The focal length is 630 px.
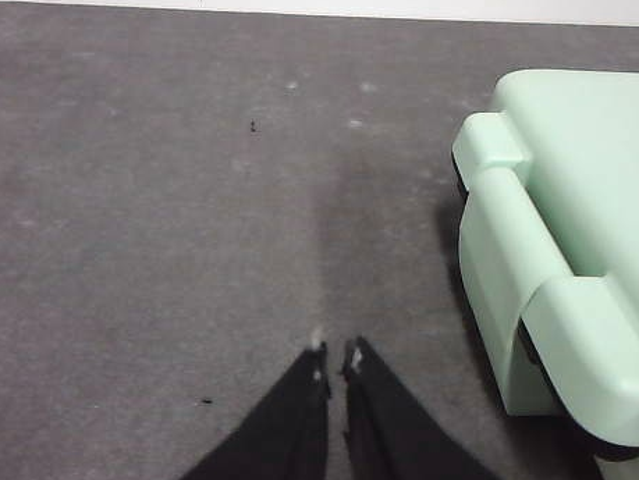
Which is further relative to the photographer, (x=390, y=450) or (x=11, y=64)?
(x=11, y=64)

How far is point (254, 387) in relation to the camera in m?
0.263

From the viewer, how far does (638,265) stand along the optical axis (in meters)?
0.201

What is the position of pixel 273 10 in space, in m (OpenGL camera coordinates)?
(-0.049, 0.246, -0.669)

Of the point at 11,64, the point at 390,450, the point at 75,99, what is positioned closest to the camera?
the point at 390,450

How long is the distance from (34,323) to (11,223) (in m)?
0.084

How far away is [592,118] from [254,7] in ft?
1.545

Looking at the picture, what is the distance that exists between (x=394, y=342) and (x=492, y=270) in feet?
0.199

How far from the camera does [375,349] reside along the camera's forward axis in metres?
0.283

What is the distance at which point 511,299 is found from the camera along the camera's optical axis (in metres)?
0.228

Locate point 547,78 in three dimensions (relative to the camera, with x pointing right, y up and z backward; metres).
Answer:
(0.116, 0.082, -0.316)

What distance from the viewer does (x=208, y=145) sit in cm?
42.6

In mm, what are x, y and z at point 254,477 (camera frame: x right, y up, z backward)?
(-8, -28, -78)

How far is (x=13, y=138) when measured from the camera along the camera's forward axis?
16.52 inches

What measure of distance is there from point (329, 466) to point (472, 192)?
128mm

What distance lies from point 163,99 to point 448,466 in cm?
44.5

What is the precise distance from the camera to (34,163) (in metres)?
0.396

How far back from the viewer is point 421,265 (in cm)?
33.2

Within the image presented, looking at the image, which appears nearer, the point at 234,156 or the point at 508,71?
the point at 234,156

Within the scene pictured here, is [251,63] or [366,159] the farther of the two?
[251,63]

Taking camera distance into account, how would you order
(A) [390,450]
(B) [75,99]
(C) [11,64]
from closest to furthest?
(A) [390,450], (B) [75,99], (C) [11,64]

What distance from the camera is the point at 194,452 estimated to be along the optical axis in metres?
0.238

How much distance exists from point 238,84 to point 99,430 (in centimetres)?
33.5
